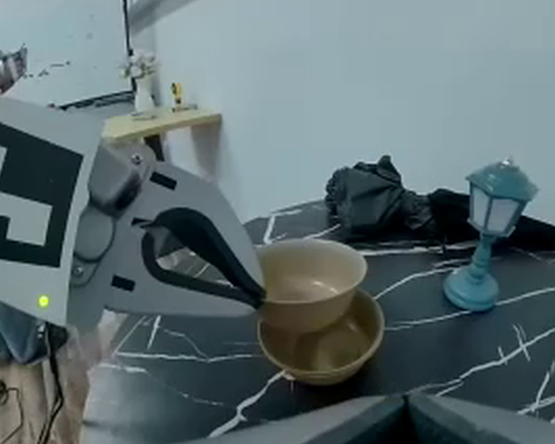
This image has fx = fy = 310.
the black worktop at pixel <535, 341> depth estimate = 10 inches
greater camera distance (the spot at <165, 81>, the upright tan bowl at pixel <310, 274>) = The spot at <165, 81>
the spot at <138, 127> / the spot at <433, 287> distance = 61 inches
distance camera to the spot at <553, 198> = 18 inches
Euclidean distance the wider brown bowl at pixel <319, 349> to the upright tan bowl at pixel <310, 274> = 3 inches
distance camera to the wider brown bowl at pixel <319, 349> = 12 inches
